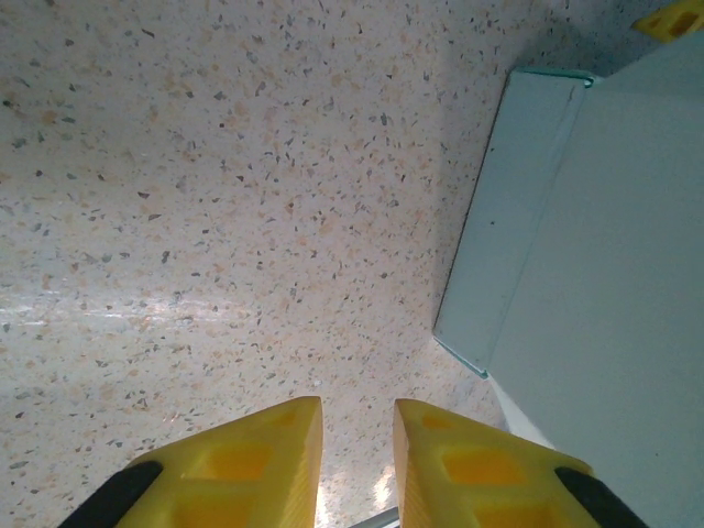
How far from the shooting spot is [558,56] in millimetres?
223

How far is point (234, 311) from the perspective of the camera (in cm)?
16.5

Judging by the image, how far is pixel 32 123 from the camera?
0.105 meters

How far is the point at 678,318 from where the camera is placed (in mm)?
142

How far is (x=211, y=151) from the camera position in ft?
0.441

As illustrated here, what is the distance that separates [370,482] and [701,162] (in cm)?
25.7

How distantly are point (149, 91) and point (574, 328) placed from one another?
0.175m

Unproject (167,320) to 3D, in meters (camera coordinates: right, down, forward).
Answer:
(-0.064, 0.020, 0.149)

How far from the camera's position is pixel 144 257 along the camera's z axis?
0.443 feet

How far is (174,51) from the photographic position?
11.7 cm

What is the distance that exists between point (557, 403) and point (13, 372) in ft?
0.651

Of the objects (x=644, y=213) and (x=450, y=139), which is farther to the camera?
(x=450, y=139)

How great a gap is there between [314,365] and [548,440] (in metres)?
0.110

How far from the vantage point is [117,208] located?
0.125 meters

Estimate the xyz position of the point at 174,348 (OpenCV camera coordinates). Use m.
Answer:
(-0.065, 0.031, 0.155)

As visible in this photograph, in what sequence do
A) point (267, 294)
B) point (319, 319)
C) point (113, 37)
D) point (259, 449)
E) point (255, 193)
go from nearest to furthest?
1. point (259, 449)
2. point (113, 37)
3. point (255, 193)
4. point (267, 294)
5. point (319, 319)

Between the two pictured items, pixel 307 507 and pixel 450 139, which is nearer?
pixel 307 507

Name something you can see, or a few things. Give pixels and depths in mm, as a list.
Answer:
- box (594, 243): 168 mm
